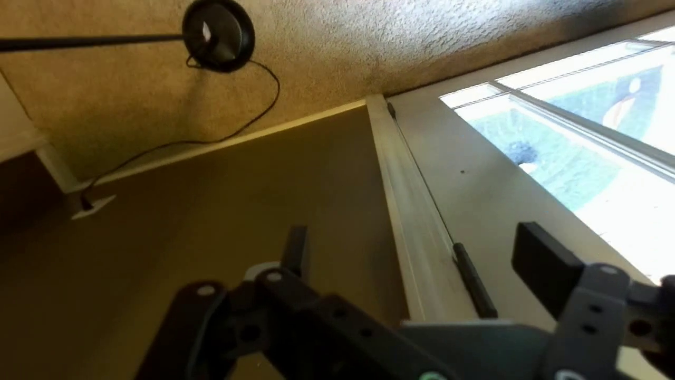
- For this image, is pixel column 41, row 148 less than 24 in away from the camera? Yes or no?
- No
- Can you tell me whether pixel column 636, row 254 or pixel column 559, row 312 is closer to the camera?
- Pixel column 559, row 312
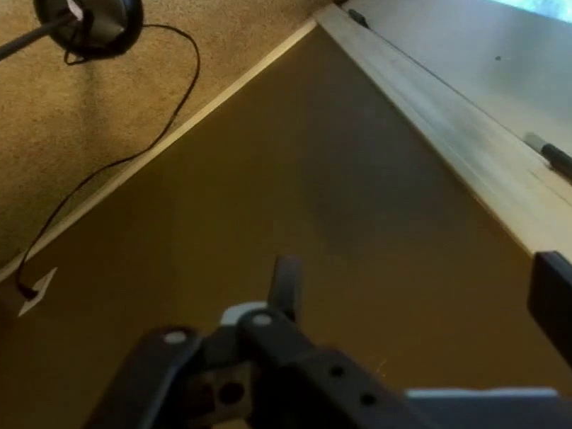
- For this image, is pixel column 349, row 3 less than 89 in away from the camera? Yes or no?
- Yes
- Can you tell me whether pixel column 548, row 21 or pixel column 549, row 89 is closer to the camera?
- Pixel column 549, row 89
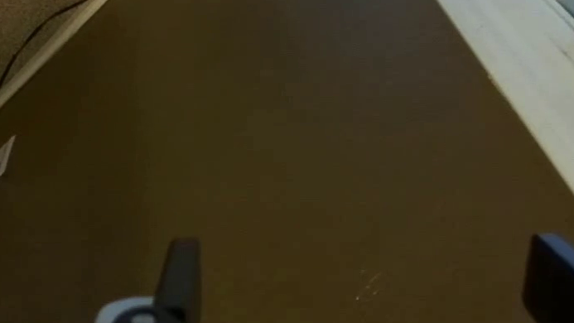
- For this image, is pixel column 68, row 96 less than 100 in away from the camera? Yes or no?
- Yes
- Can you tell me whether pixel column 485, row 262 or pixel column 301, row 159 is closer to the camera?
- Pixel column 485, row 262
